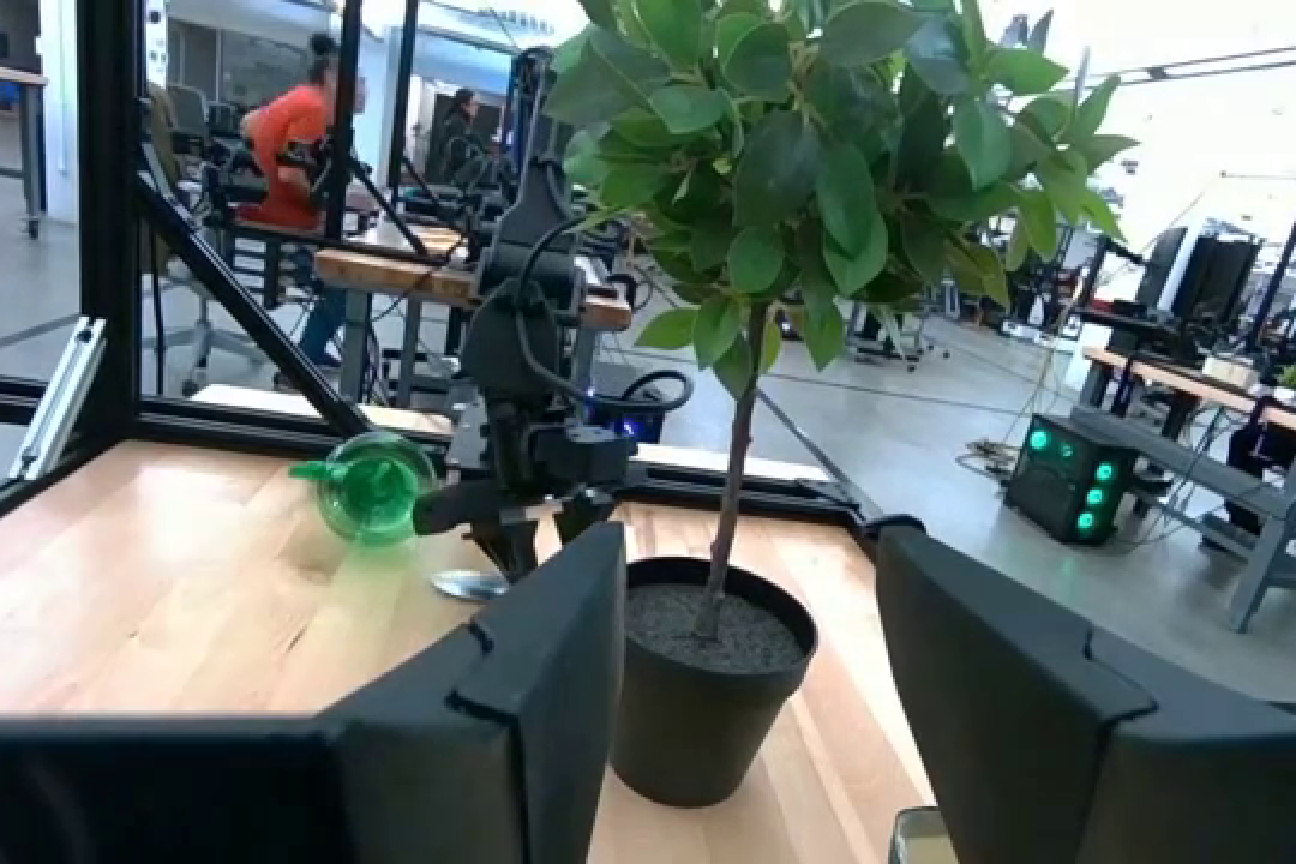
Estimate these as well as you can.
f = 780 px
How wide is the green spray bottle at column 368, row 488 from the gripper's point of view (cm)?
8.6
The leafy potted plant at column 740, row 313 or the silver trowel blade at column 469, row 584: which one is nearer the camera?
leafy potted plant
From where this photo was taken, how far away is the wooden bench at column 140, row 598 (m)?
0.480
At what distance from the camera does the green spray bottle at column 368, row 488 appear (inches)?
23.6
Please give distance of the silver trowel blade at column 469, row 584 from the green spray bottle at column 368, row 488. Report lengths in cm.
11.4
